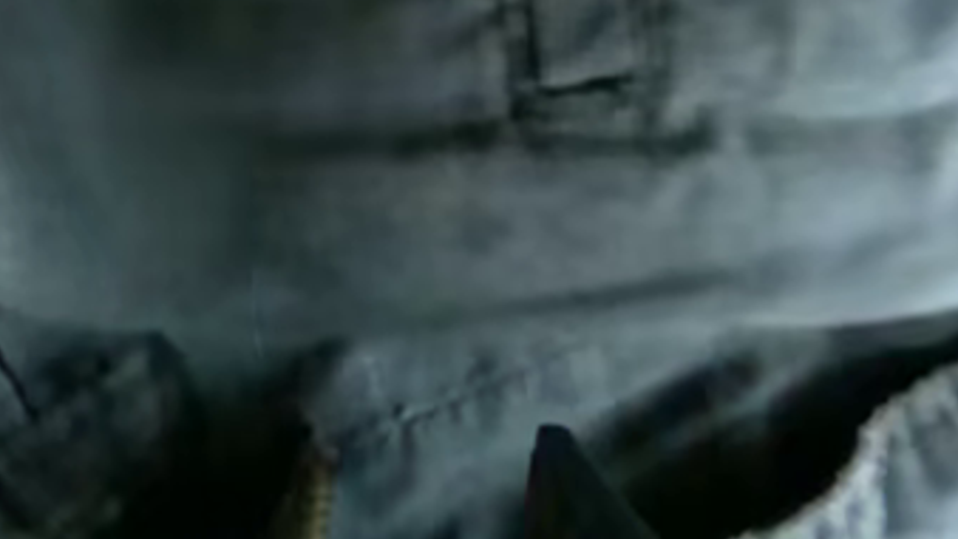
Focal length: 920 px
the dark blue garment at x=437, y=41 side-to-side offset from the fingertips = right by 0.001 metres
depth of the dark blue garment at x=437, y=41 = 0.084 metres
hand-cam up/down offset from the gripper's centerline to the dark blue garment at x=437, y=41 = up by 0.044 metres
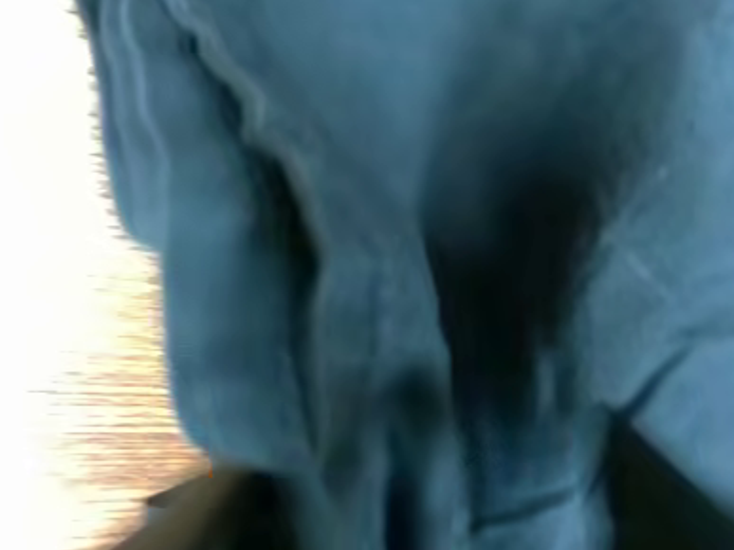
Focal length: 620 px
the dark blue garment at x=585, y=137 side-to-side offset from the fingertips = right by 0.030 metres
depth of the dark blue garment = 0.136 metres
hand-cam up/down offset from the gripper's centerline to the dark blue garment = up by 0.027 metres
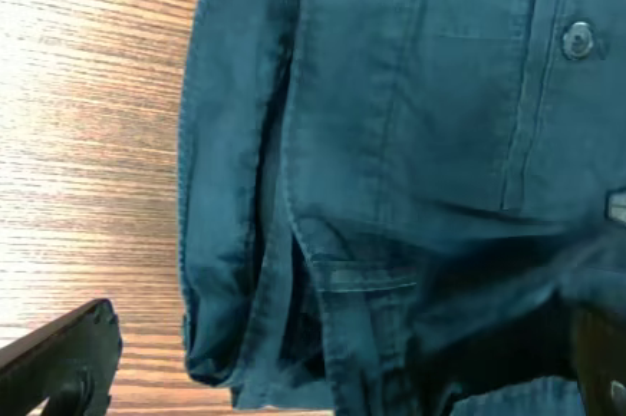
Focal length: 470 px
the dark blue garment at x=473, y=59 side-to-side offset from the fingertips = right by 0.055 metres
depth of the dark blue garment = 0.204 metres
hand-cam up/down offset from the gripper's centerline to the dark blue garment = up by 0.022 metres
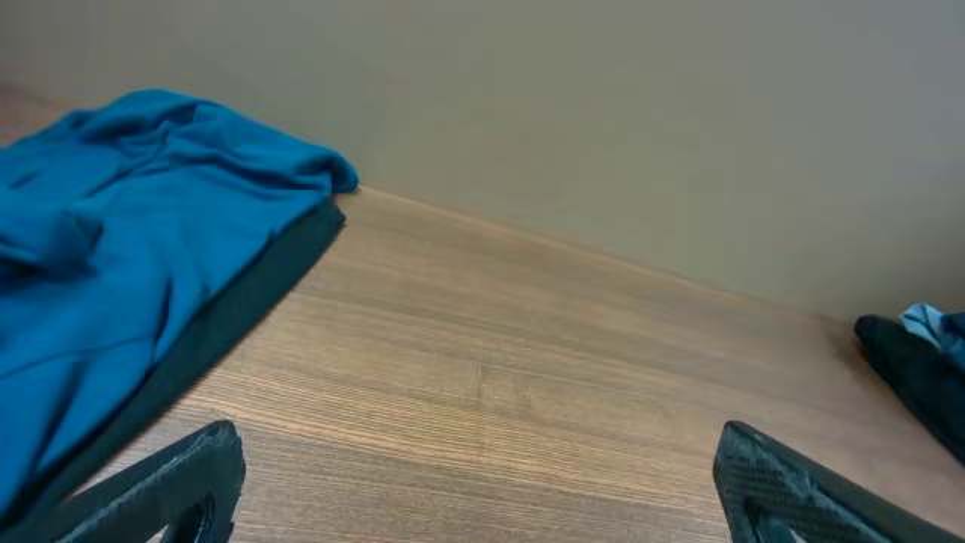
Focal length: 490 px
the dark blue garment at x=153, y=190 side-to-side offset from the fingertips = left by 0.278 metres
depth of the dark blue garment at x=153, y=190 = 0.407 metres
